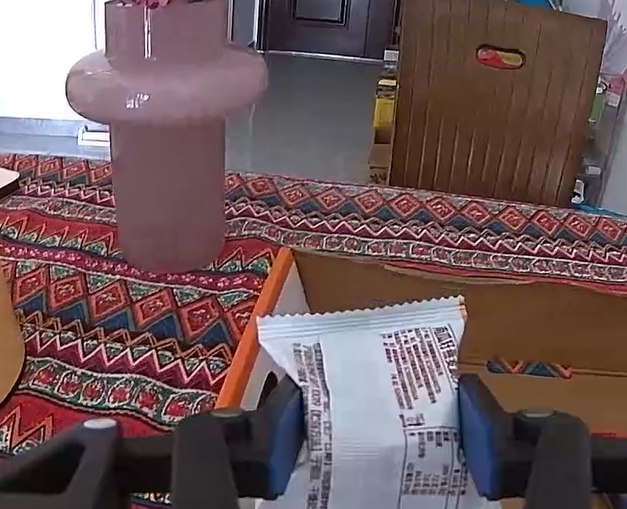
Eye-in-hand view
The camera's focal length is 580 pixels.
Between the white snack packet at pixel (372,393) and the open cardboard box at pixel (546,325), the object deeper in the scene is the open cardboard box.
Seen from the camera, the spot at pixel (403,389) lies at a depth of 132 millimetres.
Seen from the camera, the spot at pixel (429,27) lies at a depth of 1025 millimetres.
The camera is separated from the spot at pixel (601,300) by 322 millimetres.
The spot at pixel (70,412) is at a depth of 311 millimetres.
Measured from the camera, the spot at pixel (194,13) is 359 millimetres away.
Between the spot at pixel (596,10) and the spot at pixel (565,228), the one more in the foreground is the spot at pixel (565,228).
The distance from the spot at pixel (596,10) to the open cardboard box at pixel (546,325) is 2263 millimetres.
